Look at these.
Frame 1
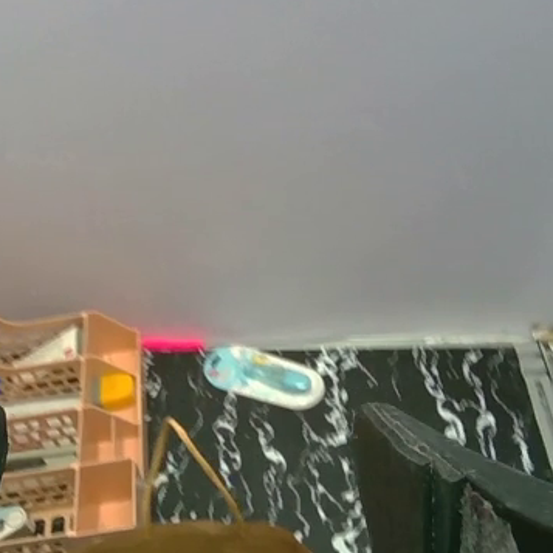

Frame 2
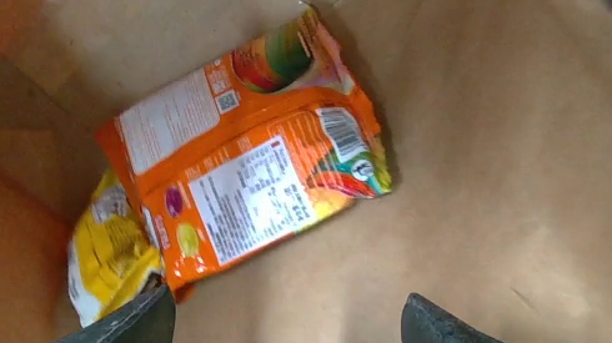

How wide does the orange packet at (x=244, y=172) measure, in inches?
6 inches.
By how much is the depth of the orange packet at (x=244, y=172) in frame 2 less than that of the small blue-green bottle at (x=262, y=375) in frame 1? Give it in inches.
22 inches.
